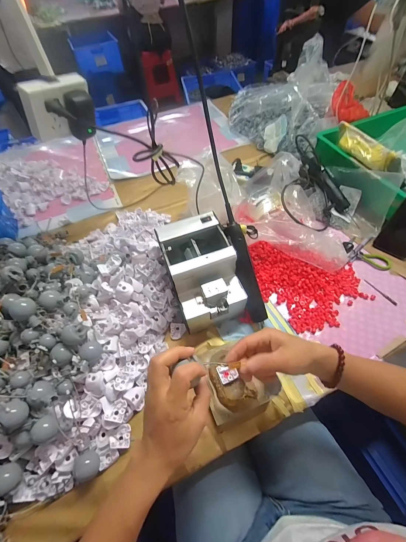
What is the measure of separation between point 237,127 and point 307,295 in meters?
0.78

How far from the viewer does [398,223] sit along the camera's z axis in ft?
2.77

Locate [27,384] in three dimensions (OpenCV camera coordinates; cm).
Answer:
(-27.3, 17.5, 37.5)

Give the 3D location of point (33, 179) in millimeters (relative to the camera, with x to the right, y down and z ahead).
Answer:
(-561, -301, 799)

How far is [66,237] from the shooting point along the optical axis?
26.24 inches

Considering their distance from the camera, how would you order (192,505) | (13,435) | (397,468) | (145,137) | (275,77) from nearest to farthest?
1. (13,435)
2. (192,505)
3. (397,468)
4. (145,137)
5. (275,77)

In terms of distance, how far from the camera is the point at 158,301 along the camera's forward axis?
479 mm

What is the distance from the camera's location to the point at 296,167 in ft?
1.95

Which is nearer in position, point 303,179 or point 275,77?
point 303,179

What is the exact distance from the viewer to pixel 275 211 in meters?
0.60

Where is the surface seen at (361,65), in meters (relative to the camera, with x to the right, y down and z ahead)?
(0.706, -0.909, 1.073)

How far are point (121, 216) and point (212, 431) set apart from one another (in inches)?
22.51

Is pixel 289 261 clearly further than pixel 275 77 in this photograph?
No

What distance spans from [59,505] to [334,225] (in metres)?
0.80

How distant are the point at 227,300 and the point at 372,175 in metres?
0.52

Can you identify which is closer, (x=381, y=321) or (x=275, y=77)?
(x=381, y=321)

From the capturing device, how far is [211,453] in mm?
395

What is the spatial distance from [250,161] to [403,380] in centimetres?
78.2

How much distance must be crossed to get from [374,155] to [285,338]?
2.010 feet

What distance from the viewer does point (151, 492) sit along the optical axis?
0.24 m

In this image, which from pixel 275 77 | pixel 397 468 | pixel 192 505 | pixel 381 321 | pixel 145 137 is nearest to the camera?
pixel 192 505

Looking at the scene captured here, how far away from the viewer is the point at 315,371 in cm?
33.9

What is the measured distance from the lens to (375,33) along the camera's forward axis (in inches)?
37.57
